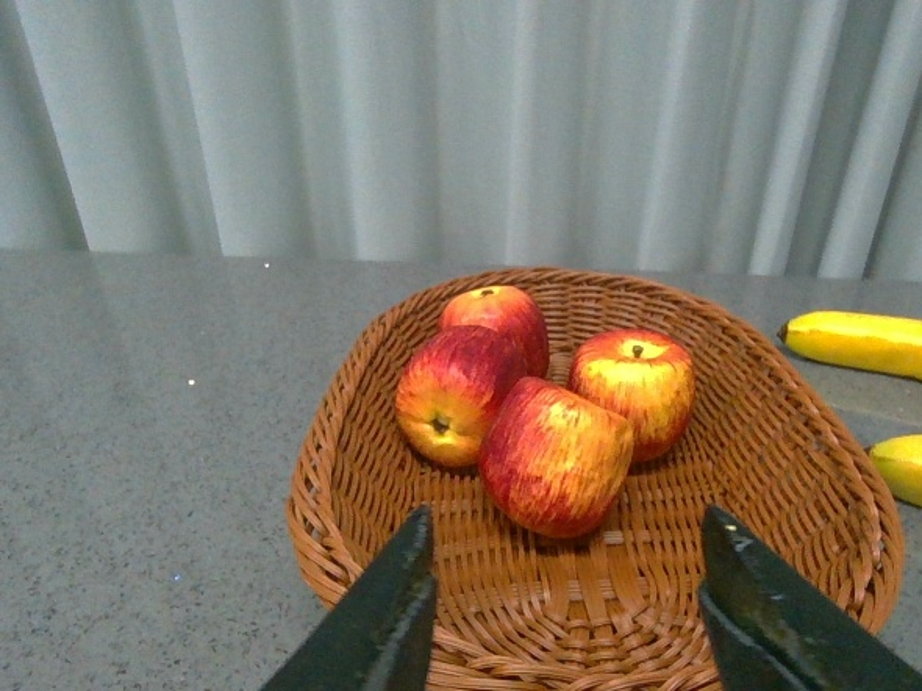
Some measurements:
the brown woven wicker basket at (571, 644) vertical displacement from gripper boresight, wrist camera (millimeters): down by 140
left/right shift for the brown woven wicker basket (millimeters): right by 19
fingertip plane to the brown woven wicker basket (millimeters): 82
